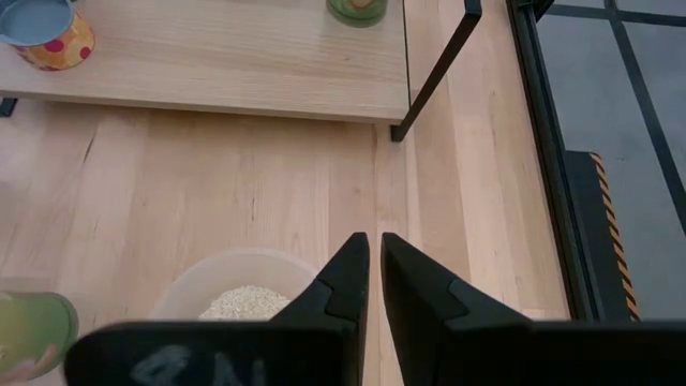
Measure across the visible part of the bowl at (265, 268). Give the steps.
Real size ≈ 11.5 cm
Edges: (163, 295), (309, 265)
Size in the image = sqrt((309 - 163)^2 + (295 - 265)^2) = 149 px
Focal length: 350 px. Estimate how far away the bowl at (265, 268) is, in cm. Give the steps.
Distance from the camera = focal length * real size / size in the image = 350 * 11.5 / 149 = 27.0 cm
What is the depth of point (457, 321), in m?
0.057
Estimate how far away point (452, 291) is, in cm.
6.7
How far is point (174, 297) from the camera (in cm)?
26.9
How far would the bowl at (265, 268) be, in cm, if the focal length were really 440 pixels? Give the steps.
Distance from the camera = focal length * real size / size in the image = 440 * 11.5 / 149 = 34.0 cm
